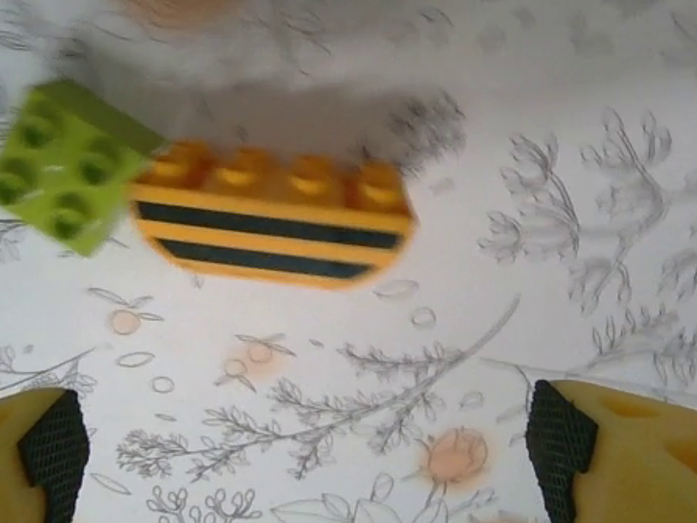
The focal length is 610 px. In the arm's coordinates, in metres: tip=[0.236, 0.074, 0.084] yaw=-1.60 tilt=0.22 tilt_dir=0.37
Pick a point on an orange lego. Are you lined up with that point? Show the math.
Orange lego: at (315, 223)
Going straight down, the gripper lands at: (321, 295)
Error right in the picture ≈ -0.001 m
Error up in the picture ≈ 0.017 m
Picture right, in the arm's axes = (cos(yaw), sin(yaw)) = (cos(-1.60), sin(-1.60)) = (-0.029, -1.000)
Picture up, in the arm's axes = (-sin(yaw), cos(yaw)) = (1.000, -0.029)
Move = error right × picture right + error up × picture up = -0.001 × (-0.029, -1.000) + 0.017 × (1.000, -0.029) = (0.017, 0.001) m
New position = tip + move = (0.236, 0.074) + (0.017, 0.001) = (0.253, 0.075) m
Distance to move = √(0.017² + 0.001²) = 0.017 m
Lined up (within 0.02 m)? 0.017 < 0.02, so yes
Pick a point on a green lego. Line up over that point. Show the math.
Green lego: at (69, 157)
Going straight down, the gripper lands at: (321, 295)
Error right in the picture ≈ -0.060 m
Error up in the picture ≈ 0.028 m
Picture right, in the arm's axes = (cos(yaw), sin(yaw)) = (cos(-1.60), sin(-1.60)) = (-0.029, -1.000)
Picture up, in the arm's axes = (-sin(yaw), cos(yaw)) = (1.000, -0.029)
Move = error right × picture right + error up × picture up = -0.060 × (-0.029, -1.000) + 0.028 × (1.000, -0.029) = (0.030, 0.059) m
New position = tip + move = (0.236, 0.074) + (0.030, 0.059) = (0.266, 0.133) m
Distance to move = √(0.030² + 0.059²) = 0.066 m
Lined up before the move (within 0.02 m)? 0.066 ≥ 0.02, so no
